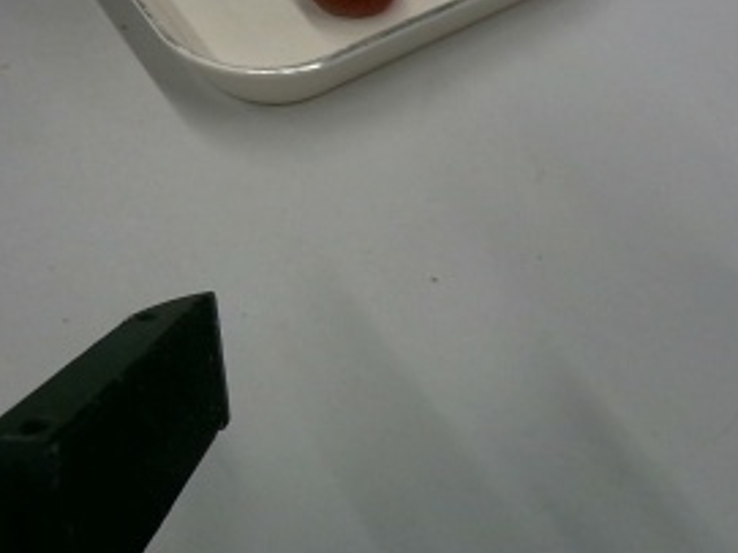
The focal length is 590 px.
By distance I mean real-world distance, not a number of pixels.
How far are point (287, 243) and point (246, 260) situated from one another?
0.40 inches

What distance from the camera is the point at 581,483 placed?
12.1cm

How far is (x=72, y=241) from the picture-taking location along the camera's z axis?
145 mm

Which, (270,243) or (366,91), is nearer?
(270,243)

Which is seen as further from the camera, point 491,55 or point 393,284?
point 491,55

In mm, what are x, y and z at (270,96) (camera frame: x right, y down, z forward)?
(-25, -46, 156)

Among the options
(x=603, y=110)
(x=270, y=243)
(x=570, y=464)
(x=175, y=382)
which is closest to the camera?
(x=175, y=382)

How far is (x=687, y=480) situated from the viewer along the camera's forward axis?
121 mm

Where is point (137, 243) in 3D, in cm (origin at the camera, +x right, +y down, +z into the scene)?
(-5.3, -0.8, 14.5)

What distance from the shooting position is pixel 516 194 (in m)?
0.153

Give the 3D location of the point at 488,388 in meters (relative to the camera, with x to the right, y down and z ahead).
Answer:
(0.027, 0.025, 0.130)

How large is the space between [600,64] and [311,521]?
15.1 cm

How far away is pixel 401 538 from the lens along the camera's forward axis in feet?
0.384

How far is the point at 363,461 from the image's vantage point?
12.4 centimetres

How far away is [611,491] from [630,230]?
0.067 m

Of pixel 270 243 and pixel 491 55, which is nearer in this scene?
pixel 270 243

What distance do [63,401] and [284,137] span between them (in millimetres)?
107

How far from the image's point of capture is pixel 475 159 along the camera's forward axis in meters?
0.157

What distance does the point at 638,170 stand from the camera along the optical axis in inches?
6.18

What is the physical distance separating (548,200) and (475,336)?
0.044 m

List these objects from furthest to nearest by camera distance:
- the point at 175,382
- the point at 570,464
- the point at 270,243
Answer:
the point at 270,243
the point at 570,464
the point at 175,382

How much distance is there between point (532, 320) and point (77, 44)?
0.470ft

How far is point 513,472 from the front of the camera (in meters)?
0.122
